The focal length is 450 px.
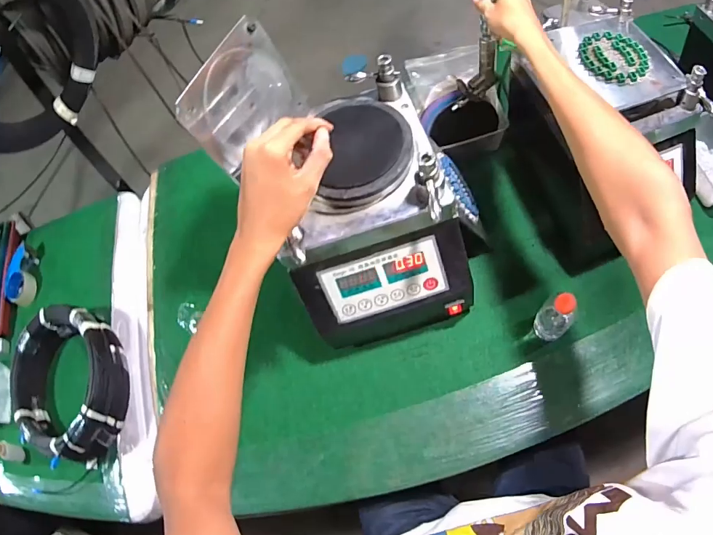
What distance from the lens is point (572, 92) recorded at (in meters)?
0.365

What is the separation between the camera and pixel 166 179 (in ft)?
3.110

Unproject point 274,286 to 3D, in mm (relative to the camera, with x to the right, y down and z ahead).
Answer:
(-141, 36, 759)

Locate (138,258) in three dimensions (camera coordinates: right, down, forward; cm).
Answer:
(-46.9, 0.2, 88.4)

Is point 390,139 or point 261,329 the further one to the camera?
point 261,329

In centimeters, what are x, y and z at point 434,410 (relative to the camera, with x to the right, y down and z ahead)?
(10.7, 21.1, 62.4)

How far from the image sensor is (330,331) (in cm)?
61.3

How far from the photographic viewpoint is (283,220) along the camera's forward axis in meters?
0.424

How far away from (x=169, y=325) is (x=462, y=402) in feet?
1.738

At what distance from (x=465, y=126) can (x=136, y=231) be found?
738mm

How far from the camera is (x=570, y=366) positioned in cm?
58.9

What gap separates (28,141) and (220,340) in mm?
687

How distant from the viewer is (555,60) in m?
0.386

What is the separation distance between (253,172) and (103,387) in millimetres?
566

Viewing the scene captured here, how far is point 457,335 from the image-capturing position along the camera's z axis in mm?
663

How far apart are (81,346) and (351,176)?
29.17 inches

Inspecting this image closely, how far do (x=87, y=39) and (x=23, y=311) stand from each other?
2.509 feet

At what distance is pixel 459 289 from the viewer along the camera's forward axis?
595 mm

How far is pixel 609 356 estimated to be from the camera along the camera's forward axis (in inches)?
23.00
